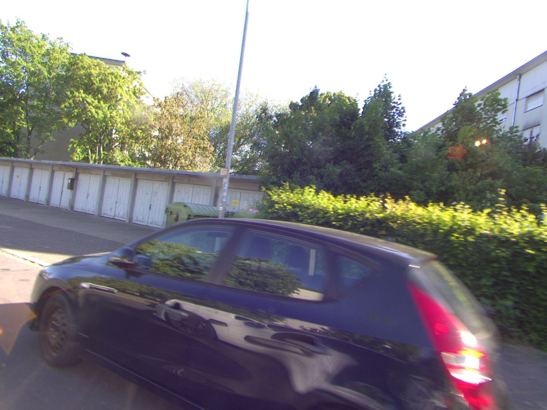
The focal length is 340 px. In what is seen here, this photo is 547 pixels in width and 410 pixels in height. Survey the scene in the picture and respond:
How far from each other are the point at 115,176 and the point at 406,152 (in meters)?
15.7

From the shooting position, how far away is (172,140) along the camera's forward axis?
2760 cm

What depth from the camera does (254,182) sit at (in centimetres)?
1370

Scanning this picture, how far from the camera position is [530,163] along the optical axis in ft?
35.6

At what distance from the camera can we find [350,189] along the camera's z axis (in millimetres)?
12718

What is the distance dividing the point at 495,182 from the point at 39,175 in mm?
26629

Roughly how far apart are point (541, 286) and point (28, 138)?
42181 mm

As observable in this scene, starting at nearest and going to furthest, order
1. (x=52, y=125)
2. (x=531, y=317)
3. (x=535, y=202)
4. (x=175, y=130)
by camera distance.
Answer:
(x=531, y=317)
(x=535, y=202)
(x=175, y=130)
(x=52, y=125)

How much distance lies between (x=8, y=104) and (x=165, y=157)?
759 inches

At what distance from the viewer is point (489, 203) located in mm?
9701

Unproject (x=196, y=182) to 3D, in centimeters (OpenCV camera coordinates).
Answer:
(-358, -99, 1591)

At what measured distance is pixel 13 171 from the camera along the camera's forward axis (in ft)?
84.8

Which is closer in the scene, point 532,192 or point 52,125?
point 532,192

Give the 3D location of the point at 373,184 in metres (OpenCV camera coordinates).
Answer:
(3.49, -0.68, 11.66)

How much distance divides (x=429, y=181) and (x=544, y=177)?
3.03 meters

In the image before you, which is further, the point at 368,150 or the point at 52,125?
the point at 52,125

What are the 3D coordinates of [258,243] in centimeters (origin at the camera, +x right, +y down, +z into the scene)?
(-10, 27, 240)

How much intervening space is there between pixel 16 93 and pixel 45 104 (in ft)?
11.4

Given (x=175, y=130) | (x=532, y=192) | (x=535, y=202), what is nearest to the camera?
(x=532, y=192)

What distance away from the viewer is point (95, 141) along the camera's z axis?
1406 inches

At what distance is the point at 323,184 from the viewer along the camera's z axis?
12.0 meters

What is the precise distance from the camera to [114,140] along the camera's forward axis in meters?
35.7

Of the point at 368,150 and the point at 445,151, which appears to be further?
the point at 368,150
